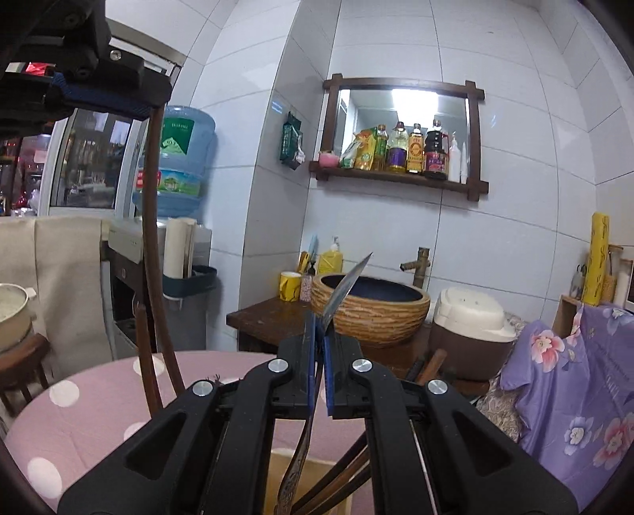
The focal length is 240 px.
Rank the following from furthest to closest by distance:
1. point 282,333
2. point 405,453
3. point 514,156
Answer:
point 514,156
point 282,333
point 405,453

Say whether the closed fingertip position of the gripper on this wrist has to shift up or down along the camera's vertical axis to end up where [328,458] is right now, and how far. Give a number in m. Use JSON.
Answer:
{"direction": "down", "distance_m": 0.247}

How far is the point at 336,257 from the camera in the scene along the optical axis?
3.331ft

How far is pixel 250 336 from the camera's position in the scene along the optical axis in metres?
0.717

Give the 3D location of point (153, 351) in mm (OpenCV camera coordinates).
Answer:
(-549, 319, 635)

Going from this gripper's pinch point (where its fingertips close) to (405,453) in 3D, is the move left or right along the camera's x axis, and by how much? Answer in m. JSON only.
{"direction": "right", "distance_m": 0.019}

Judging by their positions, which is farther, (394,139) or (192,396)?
(394,139)

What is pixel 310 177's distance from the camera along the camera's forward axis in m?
1.103

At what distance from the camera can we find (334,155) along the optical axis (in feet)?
3.164

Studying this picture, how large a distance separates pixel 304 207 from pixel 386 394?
42.42 inches

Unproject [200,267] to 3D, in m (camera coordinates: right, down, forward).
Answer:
(-0.407, 0.038, 0.775)

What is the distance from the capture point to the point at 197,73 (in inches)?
33.19

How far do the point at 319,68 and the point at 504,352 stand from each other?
1.348m

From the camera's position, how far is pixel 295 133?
2.697 ft

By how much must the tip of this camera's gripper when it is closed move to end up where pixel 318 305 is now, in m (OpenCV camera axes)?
(0.001, 0.104, 0.555)

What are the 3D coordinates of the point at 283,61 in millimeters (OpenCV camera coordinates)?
(-131, -747, 707)

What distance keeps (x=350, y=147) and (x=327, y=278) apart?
0.550 metres

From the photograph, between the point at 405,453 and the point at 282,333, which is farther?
the point at 282,333

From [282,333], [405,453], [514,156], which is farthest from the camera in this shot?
[514,156]

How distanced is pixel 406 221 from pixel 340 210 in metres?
0.291

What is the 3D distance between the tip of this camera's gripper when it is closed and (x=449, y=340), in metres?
0.485

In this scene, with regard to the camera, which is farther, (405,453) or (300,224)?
(300,224)

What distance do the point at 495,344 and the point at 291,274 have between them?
30.98 inches

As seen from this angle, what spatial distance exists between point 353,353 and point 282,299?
0.907 metres

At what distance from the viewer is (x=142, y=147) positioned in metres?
0.762

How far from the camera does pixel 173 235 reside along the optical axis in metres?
0.590

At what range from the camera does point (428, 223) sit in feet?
3.015
